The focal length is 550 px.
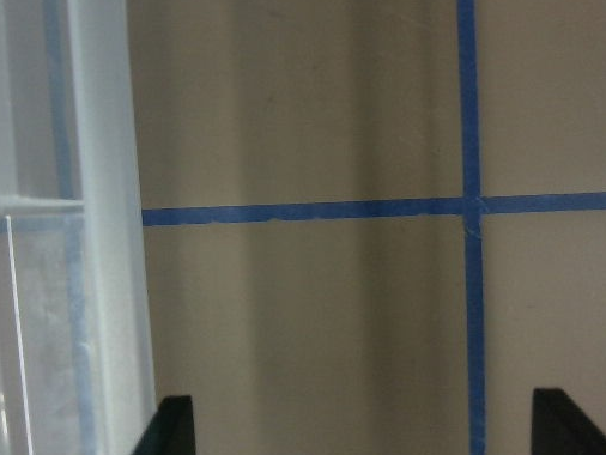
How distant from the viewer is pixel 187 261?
336 mm

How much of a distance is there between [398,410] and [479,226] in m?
0.121

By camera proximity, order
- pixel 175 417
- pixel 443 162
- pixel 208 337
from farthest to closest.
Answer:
pixel 208 337 → pixel 443 162 → pixel 175 417

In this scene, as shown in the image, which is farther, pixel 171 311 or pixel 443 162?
pixel 171 311

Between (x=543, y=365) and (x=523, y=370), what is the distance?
0.45 inches

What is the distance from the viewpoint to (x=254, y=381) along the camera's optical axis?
342mm

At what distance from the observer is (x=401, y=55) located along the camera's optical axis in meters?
0.310

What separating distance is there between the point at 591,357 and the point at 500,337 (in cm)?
5.5

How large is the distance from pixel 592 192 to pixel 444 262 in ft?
0.305

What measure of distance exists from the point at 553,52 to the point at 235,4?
0.183 m

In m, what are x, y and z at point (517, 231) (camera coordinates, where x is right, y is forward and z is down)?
(0.125, 0.318, 0.002)

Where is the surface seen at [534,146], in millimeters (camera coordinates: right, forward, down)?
(133, 311, -46)

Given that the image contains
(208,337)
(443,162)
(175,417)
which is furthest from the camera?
(208,337)

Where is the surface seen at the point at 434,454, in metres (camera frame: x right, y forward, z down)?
(0.079, 0.339, 0.137)

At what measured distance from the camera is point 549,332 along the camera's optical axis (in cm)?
32.4

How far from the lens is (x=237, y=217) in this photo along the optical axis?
0.330 m

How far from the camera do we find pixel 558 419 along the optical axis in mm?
129

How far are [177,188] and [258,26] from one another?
0.346ft

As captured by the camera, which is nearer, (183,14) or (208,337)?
(183,14)

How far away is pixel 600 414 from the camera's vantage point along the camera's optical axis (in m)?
0.328

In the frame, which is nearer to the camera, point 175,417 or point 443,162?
point 175,417

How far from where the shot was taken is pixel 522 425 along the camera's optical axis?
33.3 centimetres

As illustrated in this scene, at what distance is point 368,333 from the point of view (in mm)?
333
